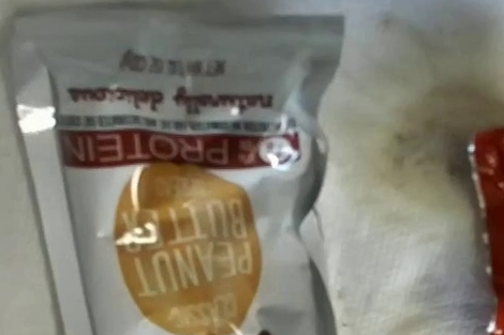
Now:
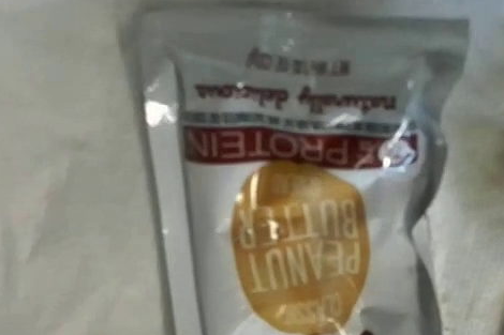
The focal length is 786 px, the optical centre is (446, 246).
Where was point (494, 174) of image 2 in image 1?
[383, 170]
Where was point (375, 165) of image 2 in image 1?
[259, 164]
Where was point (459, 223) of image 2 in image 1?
[351, 219]
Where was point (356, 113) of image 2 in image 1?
[233, 113]
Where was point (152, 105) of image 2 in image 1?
[26, 110]
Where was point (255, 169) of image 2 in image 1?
[136, 172]
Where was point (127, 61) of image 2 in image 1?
out of view
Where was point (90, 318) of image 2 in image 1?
out of view
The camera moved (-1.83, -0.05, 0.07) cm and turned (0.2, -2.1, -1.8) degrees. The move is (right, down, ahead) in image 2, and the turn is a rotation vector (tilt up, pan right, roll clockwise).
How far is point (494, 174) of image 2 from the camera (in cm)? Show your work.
Match in image 1: (383, 170)
Lens distortion: small
Corrected for the turn = (383, 170) rotated by (-0.2, 2.1, 1.8) degrees = (414, 171)
Shift in x = 414 - 494 = -80 px
Pixels from centre = 414 - 446 = -32 px
Depth = (focal length * move right - pixels from centre * move ahead) / shift = (786 * (-1.83) - (-32) * 0.07) / (-80) = (-1438.38 - (-2.24)) / (-80) = -1436.14 / (-80) = 18.0 cm
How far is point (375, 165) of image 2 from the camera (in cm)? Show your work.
Match in image 1: (259, 164)
Lens distortion: small
Corrected for the turn = (259, 164) rotated by (-0.2, 2.1, 1.8) degrees = (292, 162)
Shift in x = 292 - 375 = -83 px
Pixels from centre = 292 - 446 = -154 px
Depth = (focal length * move right - pixels from centre * move ahead) / shift = (786 * (-1.83) - (-154) * 0.07) / (-83) = (-1438.38 - (-10.78)) / (-83) = -1427.6 / (-83) = 17.2 cm
